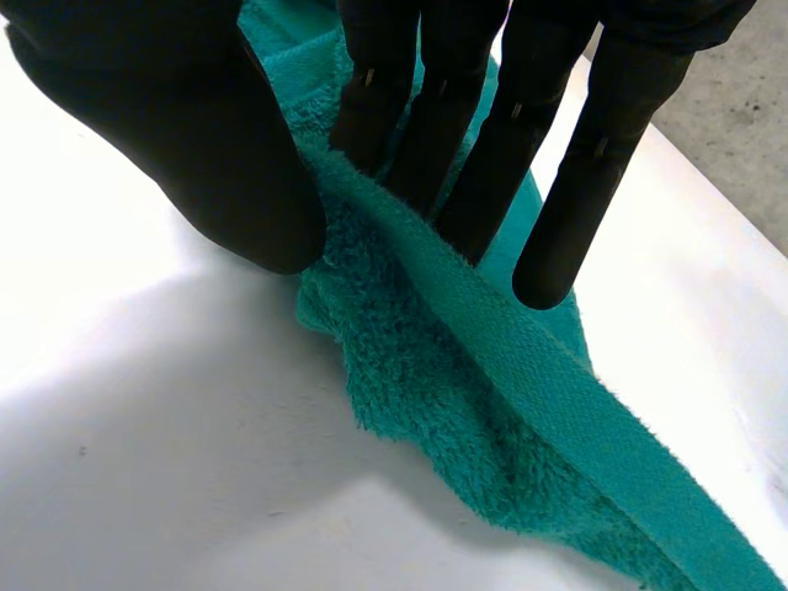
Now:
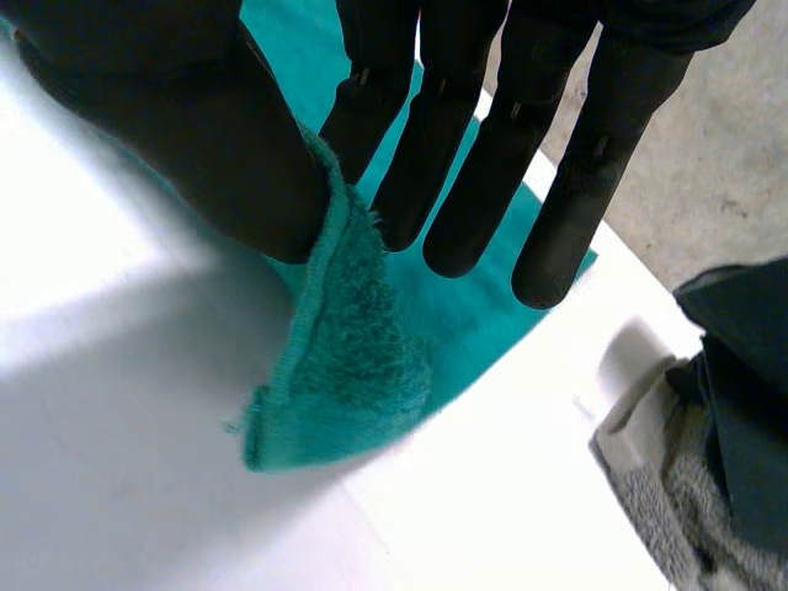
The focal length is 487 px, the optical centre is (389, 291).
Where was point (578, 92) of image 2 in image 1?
[751, 107]
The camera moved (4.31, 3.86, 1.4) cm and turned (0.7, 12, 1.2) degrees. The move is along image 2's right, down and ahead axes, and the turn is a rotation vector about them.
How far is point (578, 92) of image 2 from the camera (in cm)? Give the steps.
Match in image 1: (751, 107)
Lens distortion: small
Without the rotation = (751, 107) rotated by (-0.7, -12, -1.2) degrees = (608, 129)
Parallax in y = 129 − 92 = 37 px
Pixels from centre = 129 − 291 = -162 px
Depth = (focal length × move down − pixels from centre × move ahead) / parallax = (487 × 3.86 − (-162) × 1.4) / 37 = (1879.82 − (-226.8)) / 37 = 2106.62 / 37 = 56.9 cm
